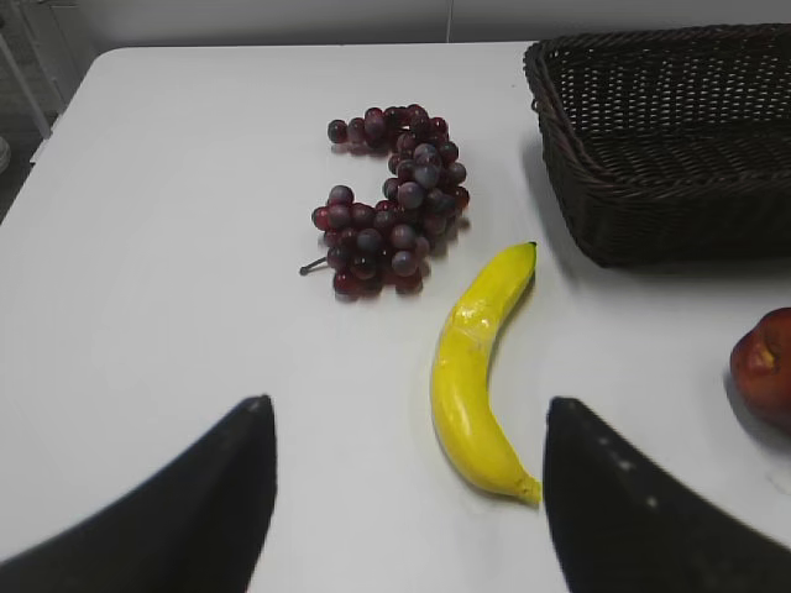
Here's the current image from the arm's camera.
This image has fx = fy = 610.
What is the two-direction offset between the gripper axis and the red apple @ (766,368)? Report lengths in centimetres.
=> Right 20.7 cm / down 9.8 cm
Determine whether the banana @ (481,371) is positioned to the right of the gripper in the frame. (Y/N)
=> Y
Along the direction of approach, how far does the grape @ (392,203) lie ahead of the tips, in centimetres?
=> Roughly 36.8 cm
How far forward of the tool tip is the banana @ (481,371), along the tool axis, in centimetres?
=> Roughly 22.7 cm
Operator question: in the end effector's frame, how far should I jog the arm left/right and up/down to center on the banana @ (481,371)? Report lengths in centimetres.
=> Right 4.8 cm / down 11.2 cm
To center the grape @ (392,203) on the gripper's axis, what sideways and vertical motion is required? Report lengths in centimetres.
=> Left 0.8 cm / down 4.2 cm
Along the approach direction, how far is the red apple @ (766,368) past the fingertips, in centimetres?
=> Roughly 20.9 cm
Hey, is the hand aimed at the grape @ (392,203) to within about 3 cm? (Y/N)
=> N
